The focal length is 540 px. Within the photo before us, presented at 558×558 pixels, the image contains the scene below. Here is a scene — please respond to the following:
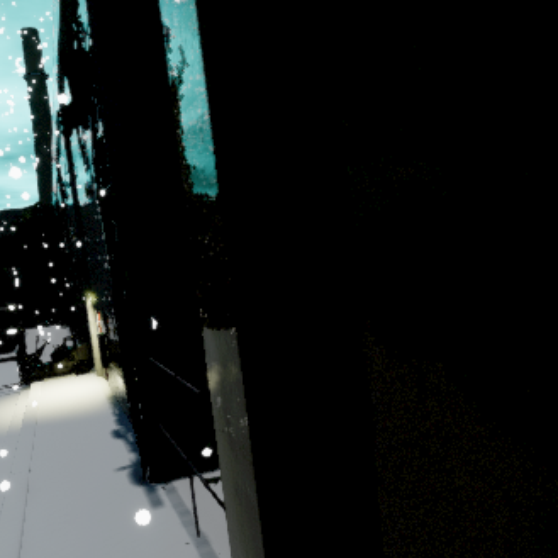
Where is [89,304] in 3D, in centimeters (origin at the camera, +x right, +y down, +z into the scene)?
(-664, 95, 1823)

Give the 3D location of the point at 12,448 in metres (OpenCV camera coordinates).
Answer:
(-5.95, 3.81, 11.46)

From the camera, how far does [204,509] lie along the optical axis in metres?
7.14

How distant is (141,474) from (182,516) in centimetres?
196

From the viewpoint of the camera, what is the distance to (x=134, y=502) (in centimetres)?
756

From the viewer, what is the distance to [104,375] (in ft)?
58.4

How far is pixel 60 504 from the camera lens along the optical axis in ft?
25.3

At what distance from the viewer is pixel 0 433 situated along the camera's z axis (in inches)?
519

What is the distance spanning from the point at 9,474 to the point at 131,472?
2.92m

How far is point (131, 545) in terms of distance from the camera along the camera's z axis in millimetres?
6330

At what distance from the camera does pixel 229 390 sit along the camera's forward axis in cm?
385

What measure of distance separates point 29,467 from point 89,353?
33.4ft

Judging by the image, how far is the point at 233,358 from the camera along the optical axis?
3.68 meters

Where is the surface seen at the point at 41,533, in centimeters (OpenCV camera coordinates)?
(-317, 340, 685)

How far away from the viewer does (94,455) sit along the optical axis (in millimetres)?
9858
